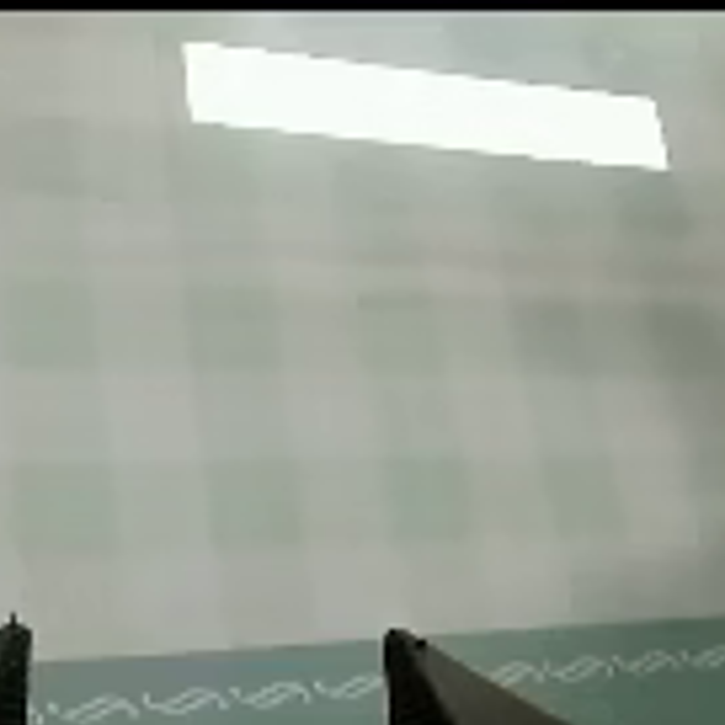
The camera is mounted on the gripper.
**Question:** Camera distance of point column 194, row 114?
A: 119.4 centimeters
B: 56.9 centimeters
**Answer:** B

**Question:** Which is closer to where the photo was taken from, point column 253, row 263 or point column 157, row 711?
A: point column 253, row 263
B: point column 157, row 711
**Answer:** B

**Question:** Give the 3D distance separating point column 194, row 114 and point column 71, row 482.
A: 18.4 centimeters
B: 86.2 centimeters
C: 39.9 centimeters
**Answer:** A

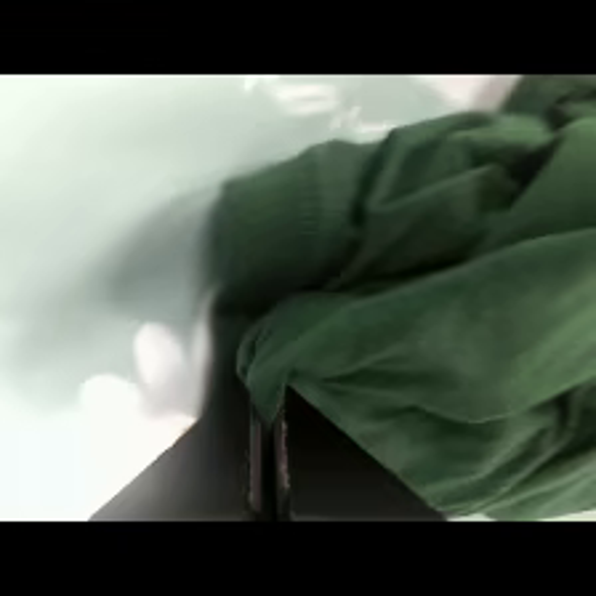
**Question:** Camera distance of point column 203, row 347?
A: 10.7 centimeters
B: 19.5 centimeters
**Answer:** B

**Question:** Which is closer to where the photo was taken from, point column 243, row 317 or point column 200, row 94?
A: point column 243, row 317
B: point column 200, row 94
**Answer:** B

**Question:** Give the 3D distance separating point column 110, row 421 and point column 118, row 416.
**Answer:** 0.3 centimeters.

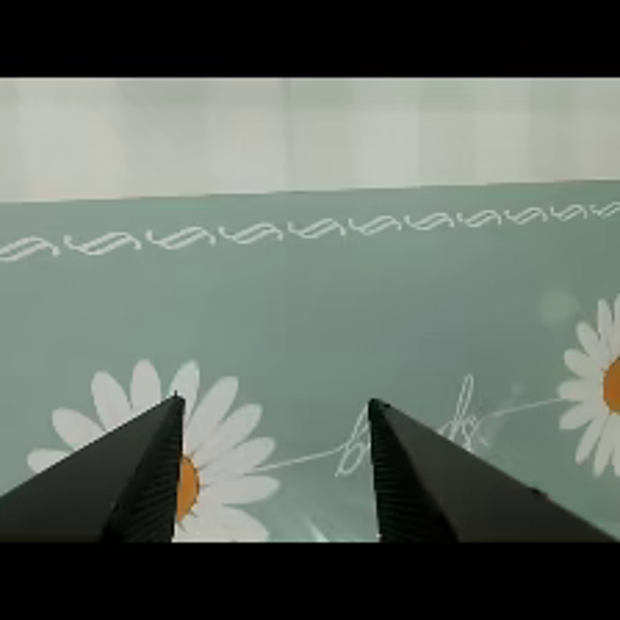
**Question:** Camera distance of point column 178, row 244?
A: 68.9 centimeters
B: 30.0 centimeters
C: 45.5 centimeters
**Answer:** B

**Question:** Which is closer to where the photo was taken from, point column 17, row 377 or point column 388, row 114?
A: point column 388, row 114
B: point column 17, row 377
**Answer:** B

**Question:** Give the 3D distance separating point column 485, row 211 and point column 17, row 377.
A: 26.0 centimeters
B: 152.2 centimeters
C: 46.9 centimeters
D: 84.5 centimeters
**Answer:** A

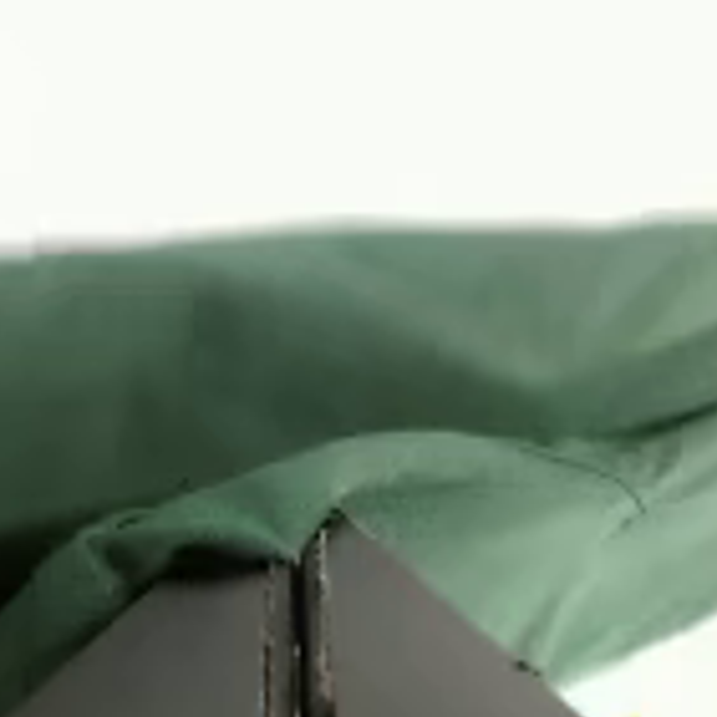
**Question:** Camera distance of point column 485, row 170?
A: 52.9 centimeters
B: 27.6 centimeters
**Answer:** B

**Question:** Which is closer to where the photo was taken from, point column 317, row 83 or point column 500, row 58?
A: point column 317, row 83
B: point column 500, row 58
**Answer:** A

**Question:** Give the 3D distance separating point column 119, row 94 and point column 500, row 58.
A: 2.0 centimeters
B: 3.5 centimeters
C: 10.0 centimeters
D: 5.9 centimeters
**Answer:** C

